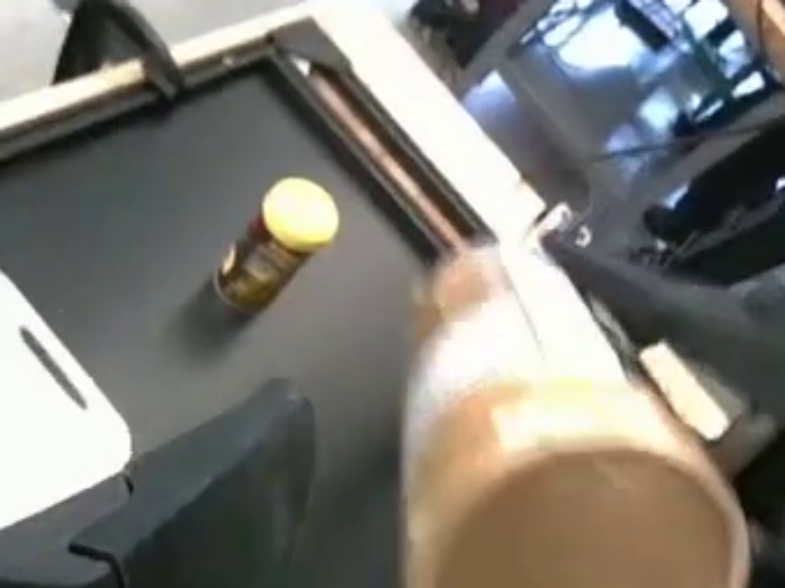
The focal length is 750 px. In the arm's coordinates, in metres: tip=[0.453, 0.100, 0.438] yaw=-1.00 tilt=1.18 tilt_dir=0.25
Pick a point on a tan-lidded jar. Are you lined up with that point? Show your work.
Tan-lidded jar: pixel (577, 538)
Going straight down, the gripper lands at: (496, 452)
Offset right in the picture ≈ 0.020 m
Offset up in the picture ≈ -0.008 m
Picture right, in the arm's axes = (cos(yaw), sin(yaw)) = (cos(-1.00), sin(-1.00)) = (0.540, -0.841)
Picture up, in the arm's axes = (-sin(yaw), cos(yaw)) = (0.841, 0.540)
Move = offset right × picture right + offset up × picture up = 0.020 × (0.540, -0.841) + (-0.008) × (0.841, 0.540) = (0.004, -0.021) m
Goal = tip + move = (0.453, 0.100) + (0.004, -0.021) = (0.457, 0.079) m
Length of the move = √(0.004² + (-0.021)²) = 0.021 m
Lined up (within 0.02 m)? 0.021 ≥ 0.02, so no
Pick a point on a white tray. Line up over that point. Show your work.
White tray: pixel (31, 447)
Going straight down, the gripper lands at: (496, 452)
Offset right in the picture ≈ -0.045 m
Offset up in the picture ≈ 0.152 m
Picture right, in the arm's axes = (cos(yaw), sin(yaw)) = (cos(-1.00), sin(-1.00)) = (0.540, -0.841)
Picture up, in the arm's axes = (-sin(yaw), cos(yaw)) = (0.841, 0.540)
Move = offset right × picture right + offset up × picture up = -0.045 × (0.540, -0.841) + 0.152 × (0.841, 0.540) = (0.104, 0.120) m
Goal = tip + move = (0.453, 0.100) + (0.104, 0.120) = (0.557, 0.220) m
Length of the move = √(0.104² + 0.120²) = 0.159 m
Already lined up (within 0.02 m)? 0.159 ≥ 0.02, so no
